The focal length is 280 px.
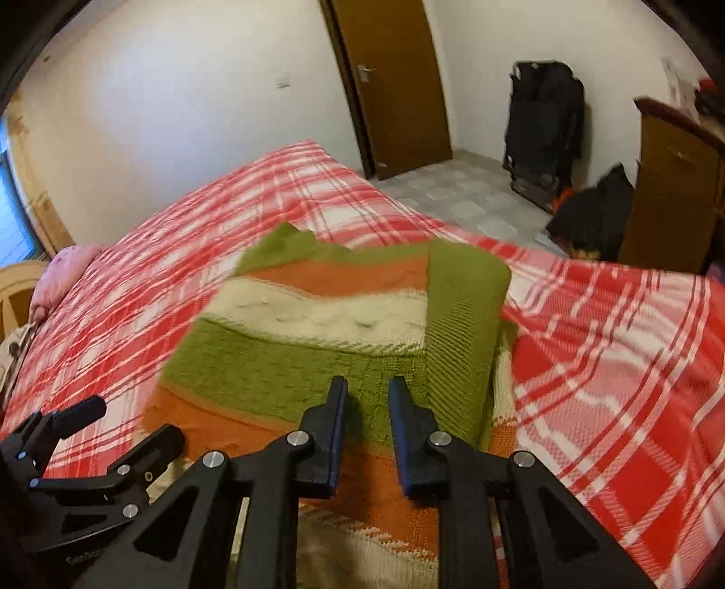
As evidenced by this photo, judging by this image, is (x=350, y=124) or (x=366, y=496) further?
(x=350, y=124)

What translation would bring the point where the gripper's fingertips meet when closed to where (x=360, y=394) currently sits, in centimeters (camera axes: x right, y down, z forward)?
(-0.2, 0.4, 0.1)

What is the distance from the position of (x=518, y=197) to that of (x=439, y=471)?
6.586 ft

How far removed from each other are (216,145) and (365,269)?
7.430 ft

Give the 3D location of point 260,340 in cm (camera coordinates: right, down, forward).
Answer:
(-6.3, 2.0, 16.5)

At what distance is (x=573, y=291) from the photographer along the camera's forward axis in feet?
0.70

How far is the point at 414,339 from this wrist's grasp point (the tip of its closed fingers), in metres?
0.04

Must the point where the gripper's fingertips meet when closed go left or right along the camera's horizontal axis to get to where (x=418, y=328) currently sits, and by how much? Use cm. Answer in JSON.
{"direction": "right", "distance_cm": 2.8}

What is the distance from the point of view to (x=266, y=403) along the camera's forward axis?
0.445ft

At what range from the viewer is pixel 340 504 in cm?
9.3

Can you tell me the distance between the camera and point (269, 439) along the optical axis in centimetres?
12.1

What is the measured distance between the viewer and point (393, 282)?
17.9cm

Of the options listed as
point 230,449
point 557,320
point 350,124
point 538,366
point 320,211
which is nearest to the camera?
point 230,449

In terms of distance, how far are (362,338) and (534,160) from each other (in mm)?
1640

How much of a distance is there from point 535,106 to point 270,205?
1522mm

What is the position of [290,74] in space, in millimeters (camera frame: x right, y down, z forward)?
(-571, -1848, 1564)

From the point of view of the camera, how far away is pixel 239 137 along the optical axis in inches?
68.36

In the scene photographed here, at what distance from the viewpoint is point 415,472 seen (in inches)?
2.68

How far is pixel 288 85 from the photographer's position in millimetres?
1622

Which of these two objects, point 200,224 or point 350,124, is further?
point 350,124

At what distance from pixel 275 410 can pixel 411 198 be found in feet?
6.33

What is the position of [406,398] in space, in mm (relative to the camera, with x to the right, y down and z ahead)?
(16, 33, 100)

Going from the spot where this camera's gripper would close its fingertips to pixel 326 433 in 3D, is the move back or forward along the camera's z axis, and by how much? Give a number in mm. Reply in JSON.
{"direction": "back", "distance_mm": 46}

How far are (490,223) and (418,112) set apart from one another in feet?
4.54

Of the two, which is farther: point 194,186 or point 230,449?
point 194,186

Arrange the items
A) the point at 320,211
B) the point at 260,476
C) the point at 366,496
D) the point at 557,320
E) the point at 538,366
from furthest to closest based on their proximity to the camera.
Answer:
the point at 320,211 → the point at 557,320 → the point at 538,366 → the point at 366,496 → the point at 260,476

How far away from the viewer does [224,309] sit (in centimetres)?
18.5
